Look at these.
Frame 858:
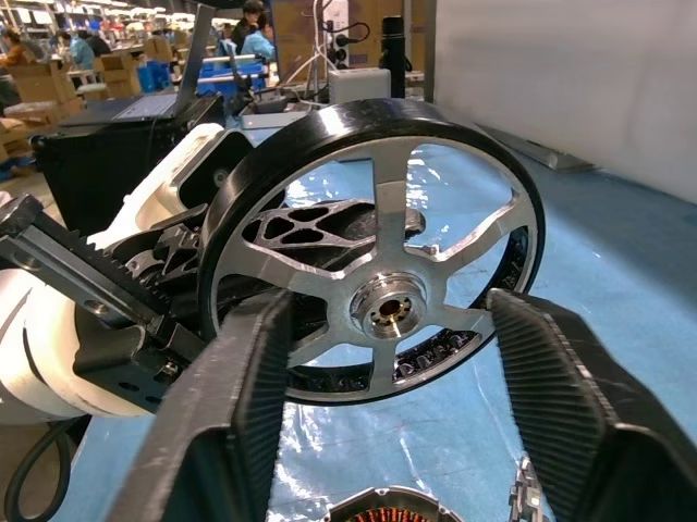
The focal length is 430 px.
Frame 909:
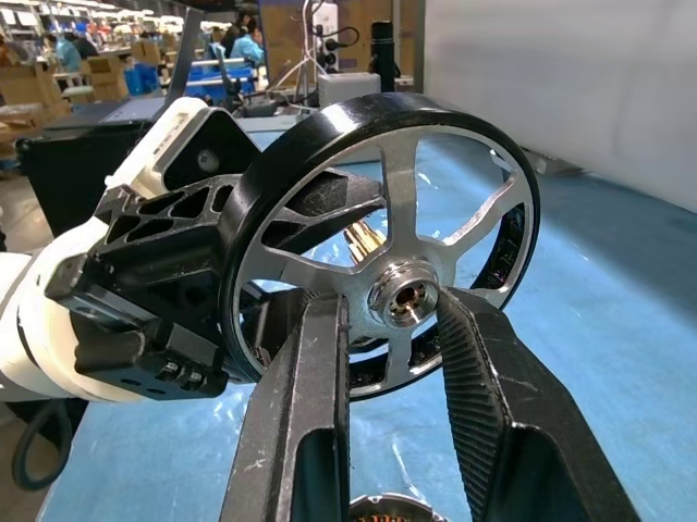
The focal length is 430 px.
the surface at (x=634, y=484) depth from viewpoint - 10.9 inches
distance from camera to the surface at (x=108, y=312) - 4.4 inches
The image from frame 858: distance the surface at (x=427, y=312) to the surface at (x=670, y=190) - 30.0 inches
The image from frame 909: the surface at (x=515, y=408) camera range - 2.4 inches
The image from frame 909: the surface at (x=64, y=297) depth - 4.1 inches
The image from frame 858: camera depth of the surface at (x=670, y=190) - 26.5 inches
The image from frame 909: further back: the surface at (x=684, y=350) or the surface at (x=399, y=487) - the surface at (x=684, y=350)
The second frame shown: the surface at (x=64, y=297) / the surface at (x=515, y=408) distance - 4.1 inches
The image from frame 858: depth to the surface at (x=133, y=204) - 6.3 inches
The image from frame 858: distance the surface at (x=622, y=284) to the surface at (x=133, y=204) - 19.8 inches
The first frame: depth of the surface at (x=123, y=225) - 6.0 inches
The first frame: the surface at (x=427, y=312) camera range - 4.3 inches
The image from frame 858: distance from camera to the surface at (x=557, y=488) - 2.8 inches
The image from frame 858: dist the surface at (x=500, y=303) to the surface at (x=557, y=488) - 1.4 inches
